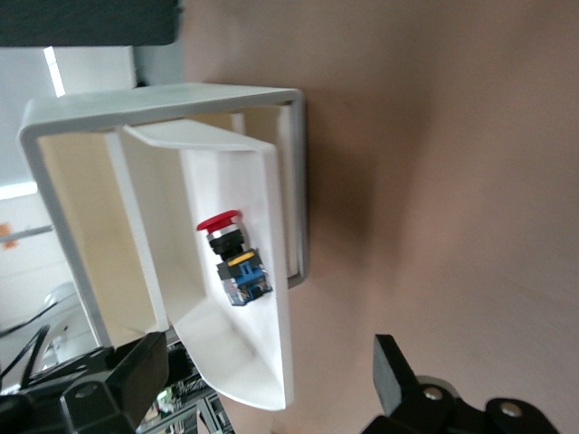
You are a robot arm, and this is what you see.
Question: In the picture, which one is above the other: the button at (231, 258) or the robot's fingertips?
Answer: the button at (231, 258)

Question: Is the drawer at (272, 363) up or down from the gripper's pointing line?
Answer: down

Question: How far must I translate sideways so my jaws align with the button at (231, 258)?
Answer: left: 4.0 centimetres

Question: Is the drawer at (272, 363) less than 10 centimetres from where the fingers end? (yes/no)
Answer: no

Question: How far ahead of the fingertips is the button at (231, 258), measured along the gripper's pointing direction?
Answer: 12.5 centimetres

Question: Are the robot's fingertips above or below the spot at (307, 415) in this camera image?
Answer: above

